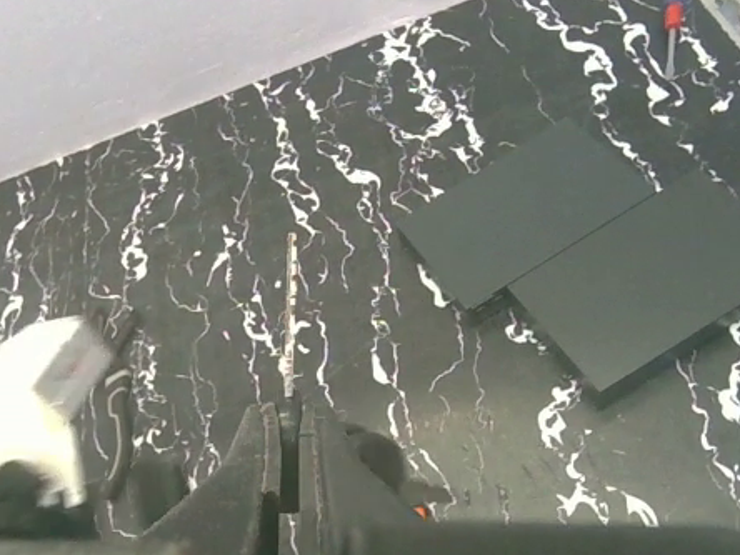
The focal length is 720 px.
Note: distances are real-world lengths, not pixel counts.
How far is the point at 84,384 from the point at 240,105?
49.5 cm

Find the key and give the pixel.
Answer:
[292,314]

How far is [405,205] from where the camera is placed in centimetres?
60.6

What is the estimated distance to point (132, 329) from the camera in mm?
598

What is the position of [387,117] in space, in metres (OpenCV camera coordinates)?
(0.014, -0.143, 0.666)

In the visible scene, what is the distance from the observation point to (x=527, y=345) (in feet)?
1.674

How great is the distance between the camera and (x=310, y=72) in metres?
0.728

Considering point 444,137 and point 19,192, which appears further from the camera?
point 19,192

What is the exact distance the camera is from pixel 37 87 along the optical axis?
69.4cm

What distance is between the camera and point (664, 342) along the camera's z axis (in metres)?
0.463

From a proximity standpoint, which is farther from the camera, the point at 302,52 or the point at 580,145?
the point at 302,52

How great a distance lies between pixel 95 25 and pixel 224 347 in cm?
33.4

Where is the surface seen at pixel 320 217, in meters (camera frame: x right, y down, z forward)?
(-0.043, -0.050, 0.620)

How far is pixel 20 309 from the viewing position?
64.6 centimetres

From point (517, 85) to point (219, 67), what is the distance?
29.2cm

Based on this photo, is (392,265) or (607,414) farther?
(392,265)

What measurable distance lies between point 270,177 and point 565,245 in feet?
0.907

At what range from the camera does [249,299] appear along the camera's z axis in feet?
1.933
